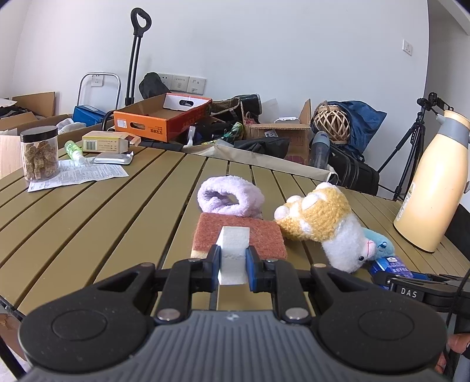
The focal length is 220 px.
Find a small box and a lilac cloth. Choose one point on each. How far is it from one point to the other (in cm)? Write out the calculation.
Small box: at (157, 122), depth ≈ 58.7 cm
Lilac cloth: at (214, 191), depth ≈ 30.7 cm
Gap in the image plane ≈ 28.5 cm
Depth gap = 58.7 − 30.7 = 28.0 cm
Distance = √(gap in the image plane² + depth gap²) = √(28.5² + 28.0²) = 40.0 cm
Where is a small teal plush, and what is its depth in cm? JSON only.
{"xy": [385, 249], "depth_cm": 24.7}
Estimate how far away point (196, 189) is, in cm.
39.6
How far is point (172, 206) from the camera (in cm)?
32.5
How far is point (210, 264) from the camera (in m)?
0.102
